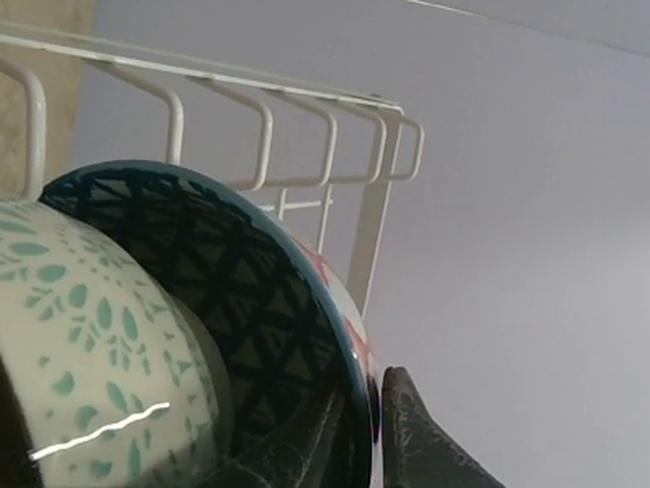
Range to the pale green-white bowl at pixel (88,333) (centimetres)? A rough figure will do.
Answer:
10 cm.
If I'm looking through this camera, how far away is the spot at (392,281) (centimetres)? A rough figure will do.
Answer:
60 cm.
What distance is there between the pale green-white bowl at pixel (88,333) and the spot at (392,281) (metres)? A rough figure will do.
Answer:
0.51 m.
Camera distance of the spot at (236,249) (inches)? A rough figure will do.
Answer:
6 in.
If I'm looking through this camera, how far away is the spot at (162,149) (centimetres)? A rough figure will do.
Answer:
58 cm.
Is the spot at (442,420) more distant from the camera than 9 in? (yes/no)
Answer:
No.
